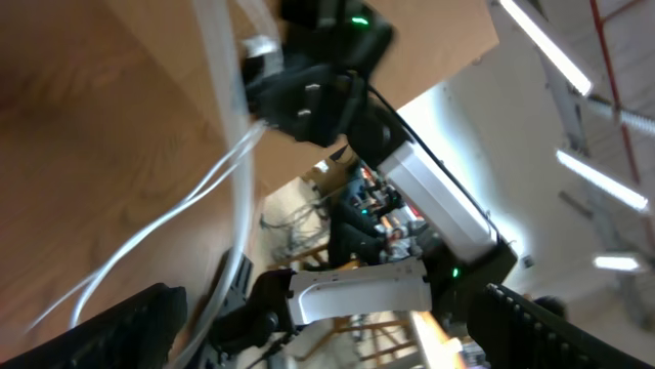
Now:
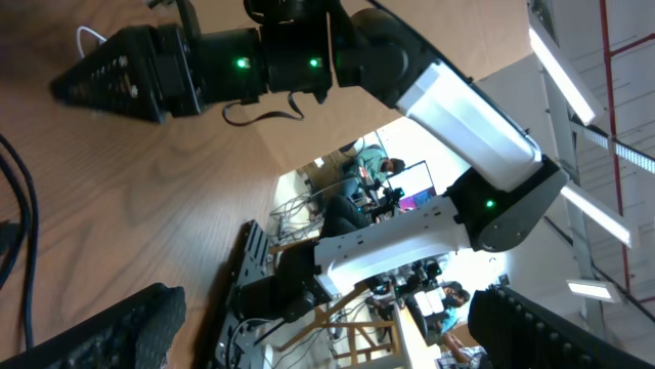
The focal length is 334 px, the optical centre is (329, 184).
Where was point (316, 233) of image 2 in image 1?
[326, 239]
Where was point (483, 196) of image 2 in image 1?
moved
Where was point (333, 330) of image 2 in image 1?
[356, 333]
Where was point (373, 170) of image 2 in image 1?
hidden
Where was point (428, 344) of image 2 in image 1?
[448, 338]
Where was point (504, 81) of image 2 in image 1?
[497, 61]
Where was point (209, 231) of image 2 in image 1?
[185, 267]
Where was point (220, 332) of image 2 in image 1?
[198, 363]
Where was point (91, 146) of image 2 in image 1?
[53, 209]
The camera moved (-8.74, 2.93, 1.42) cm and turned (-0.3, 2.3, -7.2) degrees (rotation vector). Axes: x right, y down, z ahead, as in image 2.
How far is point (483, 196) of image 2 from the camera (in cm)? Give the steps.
Match in image 1: it moved, so can't triangulate
Depth: about 38.5 cm
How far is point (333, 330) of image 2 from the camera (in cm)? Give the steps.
Match in image 1: (356, 333)
Lens distortion: small
Corrected for the turn = (356, 333) rotated by (0.3, -2.3, 7.2) degrees = (324, 332)
Parallax in x = 324 - 333 = -9 px, too small to triangulate
Depth: about 301.7 cm
